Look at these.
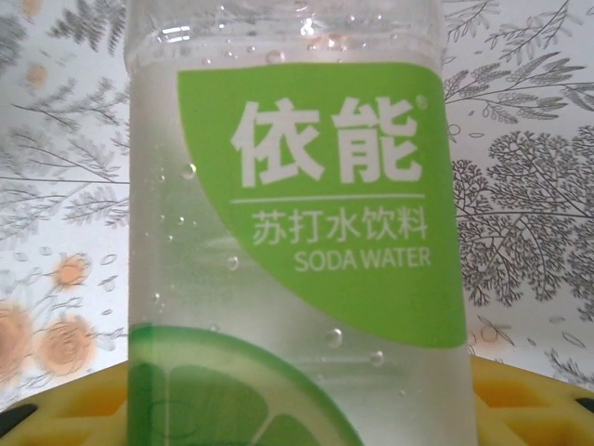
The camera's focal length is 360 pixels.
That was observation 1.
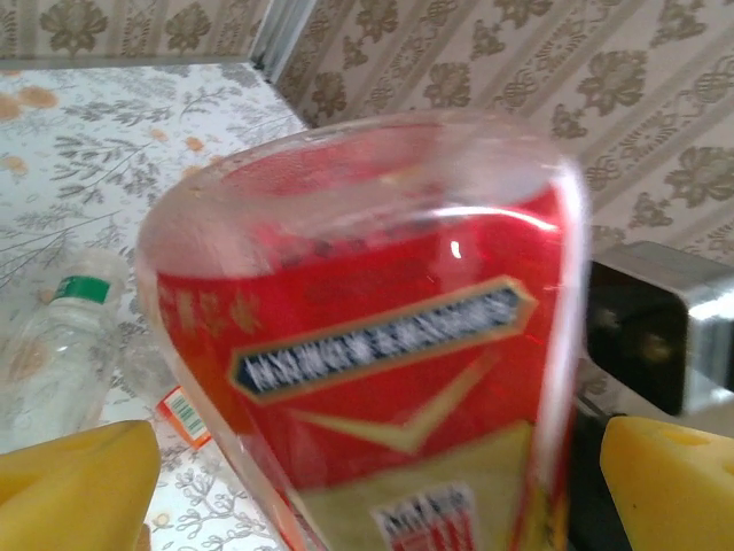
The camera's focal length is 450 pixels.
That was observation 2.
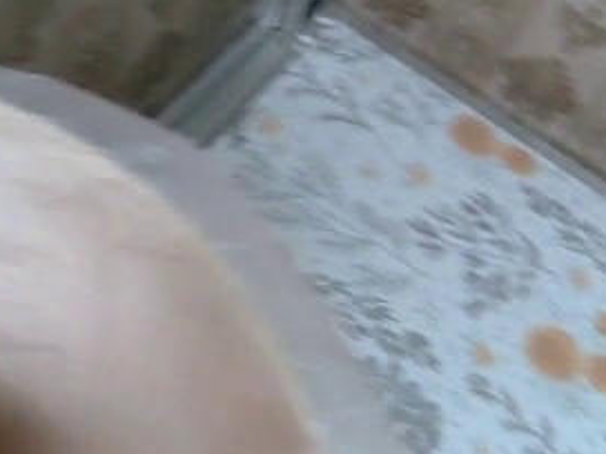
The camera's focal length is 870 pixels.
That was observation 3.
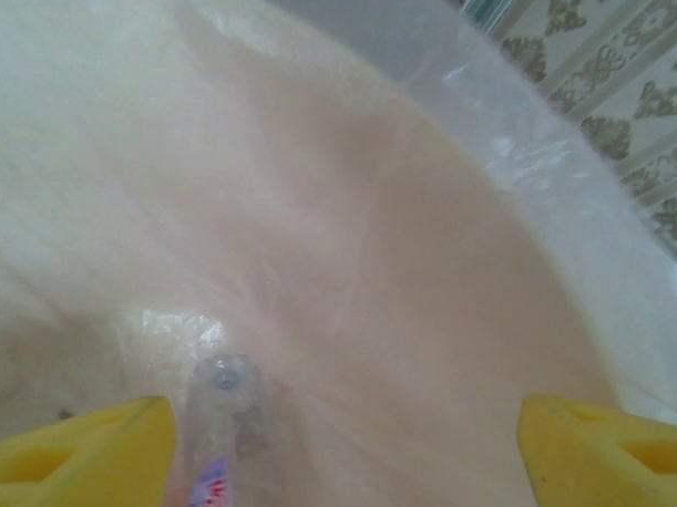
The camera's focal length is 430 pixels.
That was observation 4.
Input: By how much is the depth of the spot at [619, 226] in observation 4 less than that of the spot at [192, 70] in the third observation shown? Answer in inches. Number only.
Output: 5
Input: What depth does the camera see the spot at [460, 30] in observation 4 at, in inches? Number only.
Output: 21
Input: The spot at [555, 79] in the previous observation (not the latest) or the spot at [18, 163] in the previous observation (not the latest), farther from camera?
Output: spot at [555, 79] in the previous observation (not the latest)
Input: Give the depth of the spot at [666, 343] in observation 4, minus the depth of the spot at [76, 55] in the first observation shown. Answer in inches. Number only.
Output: 10
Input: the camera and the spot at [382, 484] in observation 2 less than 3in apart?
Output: yes
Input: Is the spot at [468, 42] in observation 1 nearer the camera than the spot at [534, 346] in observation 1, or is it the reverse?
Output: spot at [534, 346] in observation 1
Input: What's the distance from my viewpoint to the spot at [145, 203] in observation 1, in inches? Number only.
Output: 2
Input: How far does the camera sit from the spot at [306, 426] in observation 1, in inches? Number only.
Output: 2
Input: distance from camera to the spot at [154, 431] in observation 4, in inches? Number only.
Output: 3
